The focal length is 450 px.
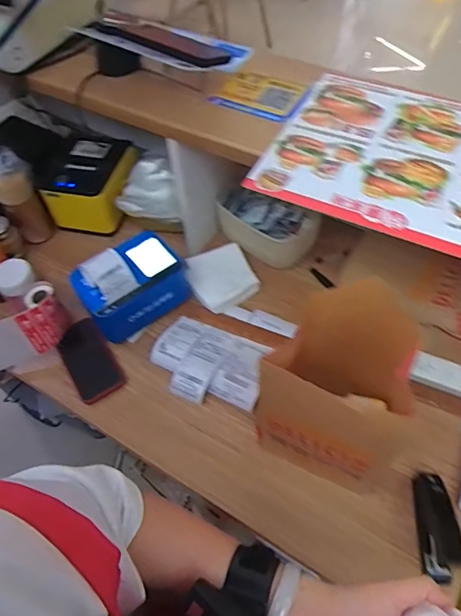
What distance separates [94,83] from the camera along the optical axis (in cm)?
86.2

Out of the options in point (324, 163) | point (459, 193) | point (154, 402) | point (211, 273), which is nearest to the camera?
point (459, 193)

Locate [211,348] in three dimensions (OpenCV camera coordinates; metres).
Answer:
(-0.034, 0.071, 0.795)

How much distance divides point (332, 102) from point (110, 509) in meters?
0.623

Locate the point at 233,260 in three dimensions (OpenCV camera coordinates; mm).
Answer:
(6, -95, 909)

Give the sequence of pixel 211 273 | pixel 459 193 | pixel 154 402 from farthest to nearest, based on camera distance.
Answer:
1. pixel 211 273
2. pixel 154 402
3. pixel 459 193

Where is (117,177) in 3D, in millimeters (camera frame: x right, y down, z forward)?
(-266, -305, 1062)

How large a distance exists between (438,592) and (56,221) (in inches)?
42.34

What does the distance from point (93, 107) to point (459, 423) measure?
2.825ft

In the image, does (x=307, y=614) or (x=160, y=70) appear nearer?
(x=307, y=614)

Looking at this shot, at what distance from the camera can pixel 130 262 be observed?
81.9 centimetres

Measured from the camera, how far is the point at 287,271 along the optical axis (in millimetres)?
933

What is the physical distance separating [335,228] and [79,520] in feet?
2.424

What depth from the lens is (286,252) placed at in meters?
0.928

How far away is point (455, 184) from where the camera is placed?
1.813ft

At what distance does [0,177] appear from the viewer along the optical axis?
1.093 meters

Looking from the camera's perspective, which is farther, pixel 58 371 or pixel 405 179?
pixel 58 371

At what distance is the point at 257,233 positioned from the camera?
0.934 m

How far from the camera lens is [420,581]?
1.142 feet

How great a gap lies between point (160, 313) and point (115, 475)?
48.2 centimetres

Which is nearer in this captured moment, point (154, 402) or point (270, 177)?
point (270, 177)

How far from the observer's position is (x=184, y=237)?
0.967m

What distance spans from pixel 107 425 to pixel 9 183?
707 millimetres
